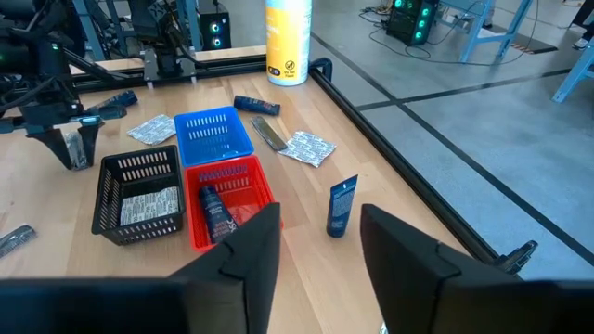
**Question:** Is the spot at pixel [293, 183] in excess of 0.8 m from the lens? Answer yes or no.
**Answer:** no

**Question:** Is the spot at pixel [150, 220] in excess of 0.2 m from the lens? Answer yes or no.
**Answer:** yes

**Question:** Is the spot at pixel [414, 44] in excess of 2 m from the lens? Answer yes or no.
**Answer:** yes

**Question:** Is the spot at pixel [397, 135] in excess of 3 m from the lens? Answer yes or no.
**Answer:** no

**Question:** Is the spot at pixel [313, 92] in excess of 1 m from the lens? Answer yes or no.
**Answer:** no

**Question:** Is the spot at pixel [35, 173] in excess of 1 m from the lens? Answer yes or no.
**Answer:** no

